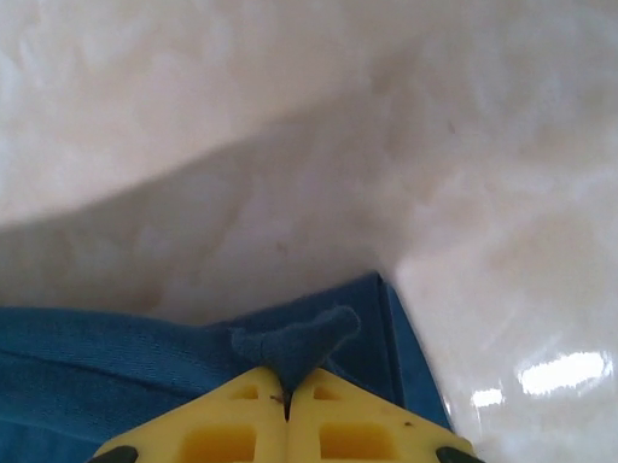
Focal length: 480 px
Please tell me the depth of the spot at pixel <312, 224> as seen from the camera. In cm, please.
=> I'd say 14.7 centimetres.
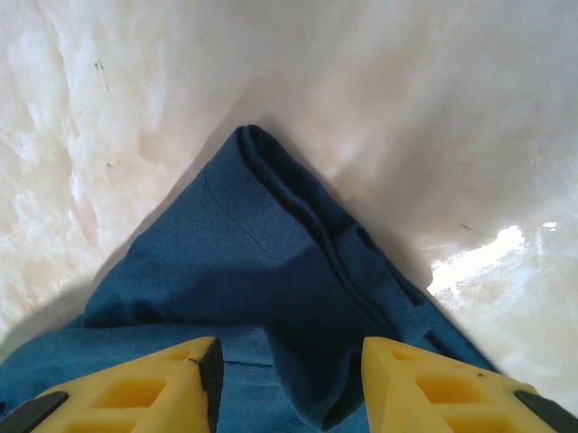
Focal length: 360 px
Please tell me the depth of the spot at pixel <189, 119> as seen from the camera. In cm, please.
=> I'd say 12.0 centimetres.
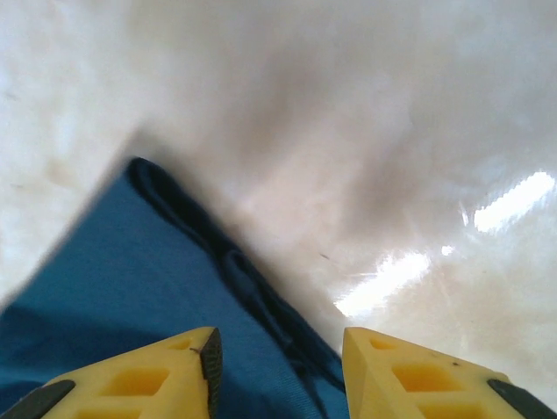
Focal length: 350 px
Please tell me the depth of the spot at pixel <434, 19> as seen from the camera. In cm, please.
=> I'd say 8.7 centimetres.
